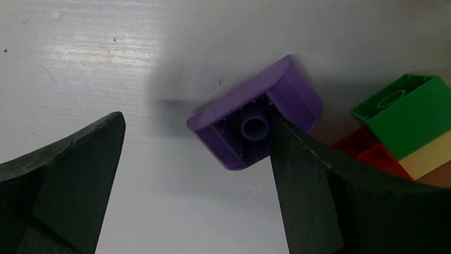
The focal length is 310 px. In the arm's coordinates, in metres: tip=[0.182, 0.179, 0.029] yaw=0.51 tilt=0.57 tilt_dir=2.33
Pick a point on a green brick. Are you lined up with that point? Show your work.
Green brick: at (404, 112)
Going straight down, the gripper lands at: (199, 112)
Gap right in the picture ≈ 0.087 m
Gap up in the picture ≈ 0.016 m
Picture right, in the arm's axes = (cos(yaw), sin(yaw)) = (cos(0.51), sin(0.51)) = (0.873, 0.488)
Picture up, in the arm's axes = (-sin(yaw), cos(yaw)) = (-0.488, 0.873)
Move = gap right · picture right + gap up · picture up = 0.087 · (0.873, 0.488) + 0.016 · (-0.488, 0.873) = (0.068, 0.056) m
New position = tip + move = (0.182, 0.179) + (0.068, 0.056) = (0.250, 0.235) m
Distance to move = √(0.068² + 0.056²) = 0.088 m
Lined up (within 0.02 m)? 0.088 ≥ 0.02, so no
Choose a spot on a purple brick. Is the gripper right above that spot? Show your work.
Purple brick: at (256, 123)
Going straight down, the gripper lands at: (199, 112)
Gap right in the picture ≈ 0.029 m
Gap up in the picture ≈ -0.003 m
Picture right, in the arm's axes = (cos(yaw), sin(yaw)) = (cos(0.51), sin(0.51)) = (0.873, 0.488)
Picture up, in the arm's axes = (-sin(yaw), cos(yaw)) = (-0.488, 0.873)
Move = gap right · picture right + gap up · picture up = 0.029 · (0.873, 0.488) + (-0.003) · (-0.488, 0.873) = (0.027, 0.012) m
New position = tip + move = (0.182, 0.179) + (0.027, 0.012) = (0.209, 0.191) m
Distance to move = √(0.027² + 0.012²) = 0.030 m
Lined up (within 0.02 m)? 0.030 ≥ 0.02, so no
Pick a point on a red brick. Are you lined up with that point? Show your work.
Red brick: at (369, 152)
Going straight down, the gripper lands at: (199, 112)
Gap right in the picture ≈ 0.077 m
Gap up in the picture ≈ -0.004 m
Picture right, in the arm's axes = (cos(yaw), sin(yaw)) = (cos(0.51), sin(0.51)) = (0.873, 0.488)
Picture up, in the arm's axes = (-sin(yaw), cos(yaw)) = (-0.488, 0.873)
Move = gap right · picture right + gap up · picture up = 0.077 · (0.873, 0.488) + (-0.004) · (-0.488, 0.873) = (0.069, 0.034) m
New position = tip + move = (0.182, 0.179) + (0.069, 0.034) = (0.251, 0.213) m
Distance to move = √(0.069² + 0.034²) = 0.077 m
Lined up (within 0.02 m)? 0.077 ≥ 0.02, so no
